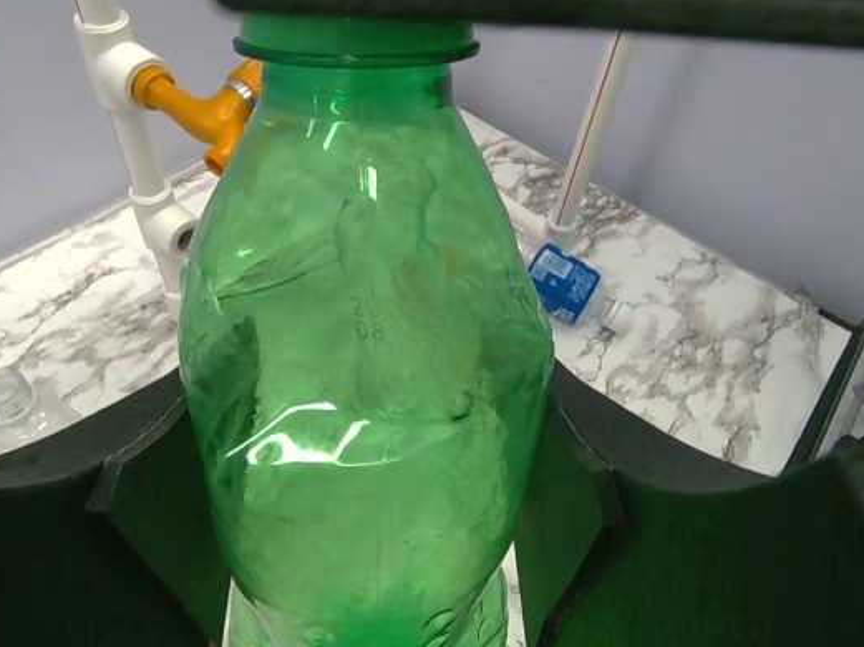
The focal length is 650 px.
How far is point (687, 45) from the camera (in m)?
0.743
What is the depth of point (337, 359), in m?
0.082
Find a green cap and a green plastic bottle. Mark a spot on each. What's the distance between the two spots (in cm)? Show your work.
Green cap: at (272, 37), depth ≈ 7.8 cm
Green plastic bottle: at (364, 332), depth ≈ 8.1 cm
Difference across the image ≈ 3.7 cm
Depth difference = 8.1 − 7.8 = 0.3 cm
Total distance = √(difference across the image² + depth difference²) = √(3.7² + 0.3²) = 3.7 cm
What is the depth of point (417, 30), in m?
0.077
